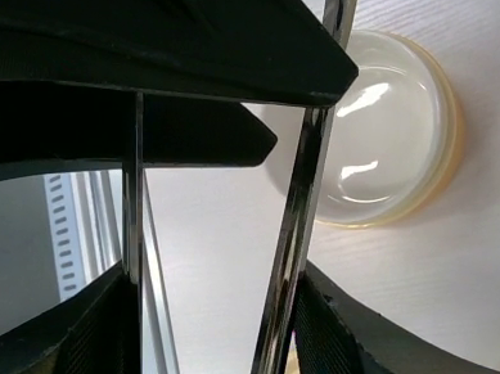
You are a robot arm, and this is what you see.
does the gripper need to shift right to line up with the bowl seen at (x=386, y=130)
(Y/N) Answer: Y.
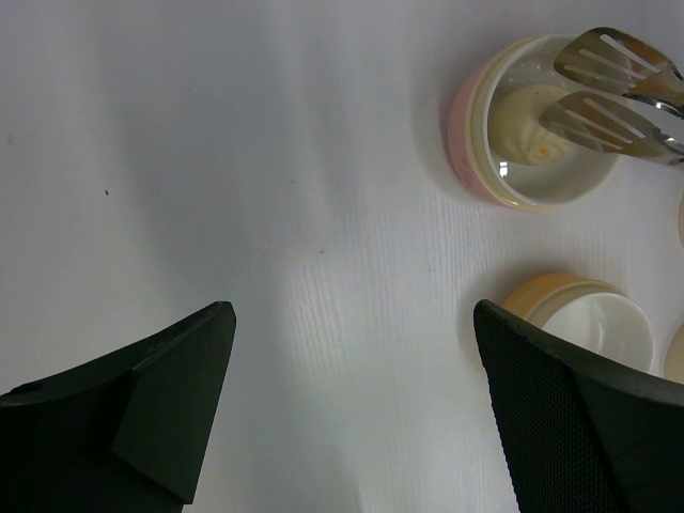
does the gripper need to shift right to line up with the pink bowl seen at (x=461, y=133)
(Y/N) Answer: Y.
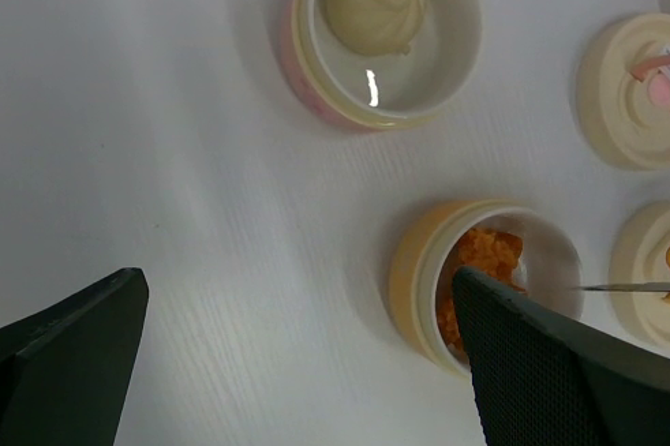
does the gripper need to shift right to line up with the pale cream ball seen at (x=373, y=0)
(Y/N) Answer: Y.
